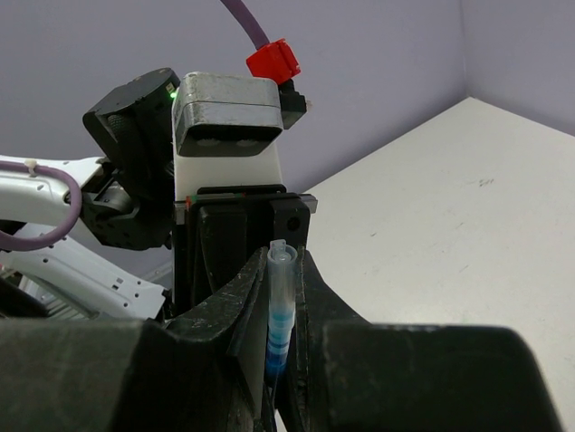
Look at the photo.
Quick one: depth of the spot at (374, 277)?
578 millimetres
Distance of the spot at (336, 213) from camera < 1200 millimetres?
yes
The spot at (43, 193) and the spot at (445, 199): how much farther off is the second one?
321 millimetres
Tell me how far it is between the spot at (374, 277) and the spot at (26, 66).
650 millimetres
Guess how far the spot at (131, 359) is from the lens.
33 millimetres
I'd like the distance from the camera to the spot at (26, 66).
566 millimetres
